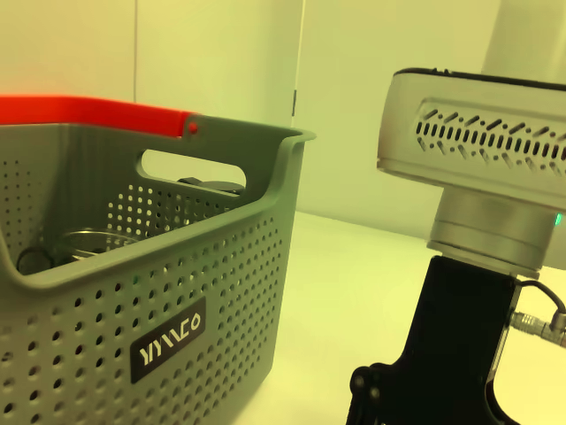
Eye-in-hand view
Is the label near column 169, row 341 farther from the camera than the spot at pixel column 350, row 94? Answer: No
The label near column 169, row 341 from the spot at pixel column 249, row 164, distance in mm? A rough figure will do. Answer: 201
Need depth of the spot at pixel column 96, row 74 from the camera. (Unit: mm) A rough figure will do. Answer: 524
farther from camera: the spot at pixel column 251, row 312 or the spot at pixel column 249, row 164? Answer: spot at pixel column 249, row 164
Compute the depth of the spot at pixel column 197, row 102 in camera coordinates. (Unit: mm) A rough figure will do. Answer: 675
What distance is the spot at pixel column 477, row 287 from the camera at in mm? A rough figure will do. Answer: 223
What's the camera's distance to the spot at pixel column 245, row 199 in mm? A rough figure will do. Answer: 446
